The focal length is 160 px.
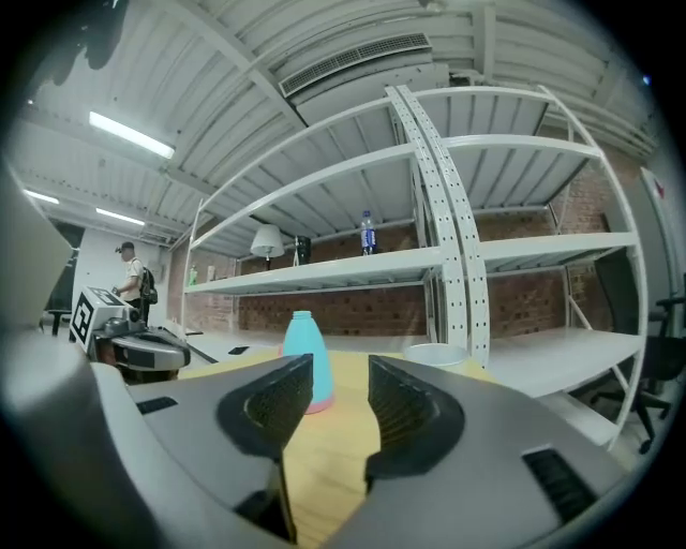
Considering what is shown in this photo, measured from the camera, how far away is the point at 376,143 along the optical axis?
2.770 feet

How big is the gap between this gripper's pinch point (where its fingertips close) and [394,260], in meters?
0.388

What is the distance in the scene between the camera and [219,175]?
79.02 inches

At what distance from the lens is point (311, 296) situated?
1331 millimetres

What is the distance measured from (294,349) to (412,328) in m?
0.969

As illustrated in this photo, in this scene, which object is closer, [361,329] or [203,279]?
[361,329]

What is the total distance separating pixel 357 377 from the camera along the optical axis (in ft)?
0.977

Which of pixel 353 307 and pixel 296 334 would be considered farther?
pixel 353 307

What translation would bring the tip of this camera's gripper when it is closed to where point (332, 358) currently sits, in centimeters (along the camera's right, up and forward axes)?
(-1.0, -17.5, 31.5)

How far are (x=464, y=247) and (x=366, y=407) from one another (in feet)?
1.462

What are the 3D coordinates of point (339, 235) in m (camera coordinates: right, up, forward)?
(0.002, 0.319, 1.227)

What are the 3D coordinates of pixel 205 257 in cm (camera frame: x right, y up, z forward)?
(-236.7, 33.3, 239.0)

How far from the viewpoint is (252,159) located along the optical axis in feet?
6.074

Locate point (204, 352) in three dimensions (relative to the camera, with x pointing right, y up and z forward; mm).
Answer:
(-780, -438, 728)

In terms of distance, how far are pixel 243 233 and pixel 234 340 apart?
0.814m

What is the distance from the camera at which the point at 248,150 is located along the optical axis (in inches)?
66.55

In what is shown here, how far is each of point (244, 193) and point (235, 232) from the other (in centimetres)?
43.3

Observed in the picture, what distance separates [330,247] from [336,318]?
57.9cm

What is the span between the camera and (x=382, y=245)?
114.1 centimetres

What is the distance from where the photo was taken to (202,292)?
1091 mm

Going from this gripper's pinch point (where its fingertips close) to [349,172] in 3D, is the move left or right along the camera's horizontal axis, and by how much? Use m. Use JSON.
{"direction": "right", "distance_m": 0.051}

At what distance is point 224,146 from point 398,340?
2.869m

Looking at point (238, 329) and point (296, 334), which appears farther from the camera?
point (238, 329)

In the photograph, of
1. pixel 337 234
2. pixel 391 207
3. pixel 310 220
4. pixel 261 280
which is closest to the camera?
pixel 261 280

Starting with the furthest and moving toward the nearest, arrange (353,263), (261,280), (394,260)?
(261,280)
(353,263)
(394,260)

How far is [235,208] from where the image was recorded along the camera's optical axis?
140.6cm

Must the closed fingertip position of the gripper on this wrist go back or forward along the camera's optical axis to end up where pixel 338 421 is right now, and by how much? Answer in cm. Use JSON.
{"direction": "forward", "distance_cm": 6.2}
